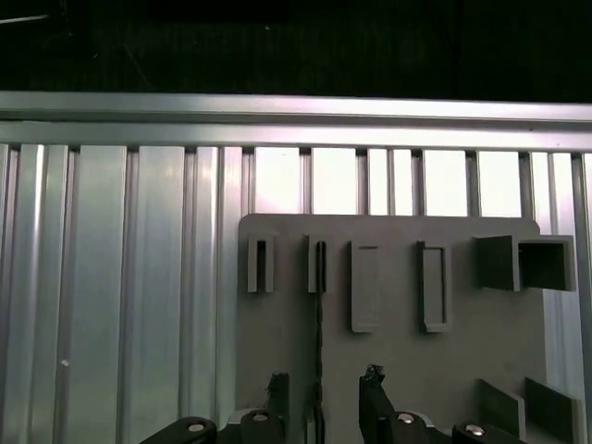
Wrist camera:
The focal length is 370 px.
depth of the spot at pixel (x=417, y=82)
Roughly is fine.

1089 mm

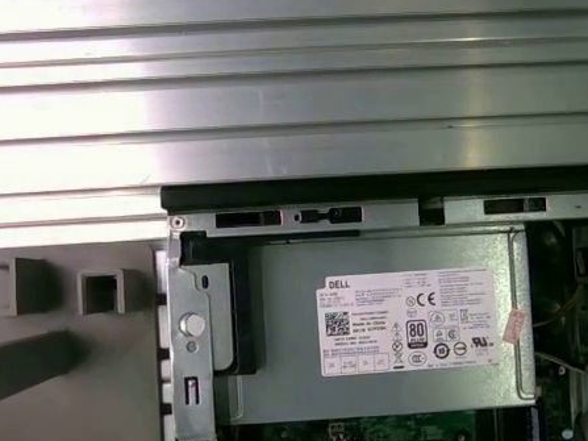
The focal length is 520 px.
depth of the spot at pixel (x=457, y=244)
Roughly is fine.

225 mm

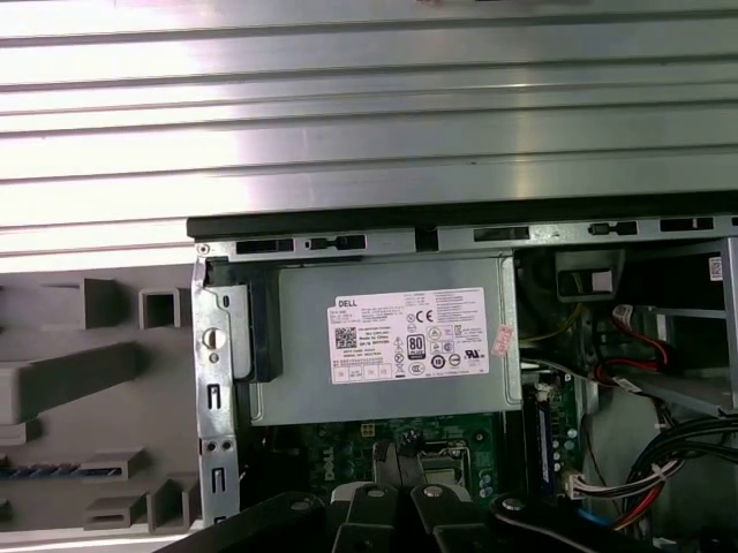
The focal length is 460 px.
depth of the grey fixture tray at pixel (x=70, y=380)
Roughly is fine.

282 mm

